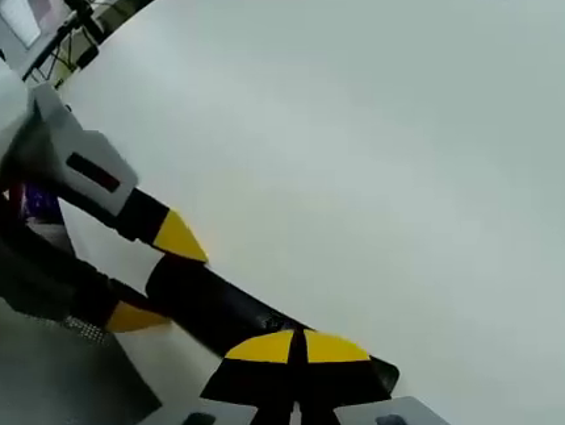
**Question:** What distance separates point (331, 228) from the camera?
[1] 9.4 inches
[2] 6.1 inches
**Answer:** 2

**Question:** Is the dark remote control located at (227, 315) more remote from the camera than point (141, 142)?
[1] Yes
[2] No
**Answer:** 2

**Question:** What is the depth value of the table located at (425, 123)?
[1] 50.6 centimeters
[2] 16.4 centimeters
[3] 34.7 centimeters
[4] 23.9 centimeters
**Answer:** 2

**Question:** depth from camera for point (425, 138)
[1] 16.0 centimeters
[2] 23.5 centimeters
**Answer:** 1

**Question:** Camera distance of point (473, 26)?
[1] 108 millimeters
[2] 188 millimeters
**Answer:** 2

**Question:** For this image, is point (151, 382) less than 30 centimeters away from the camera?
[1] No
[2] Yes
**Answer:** 2

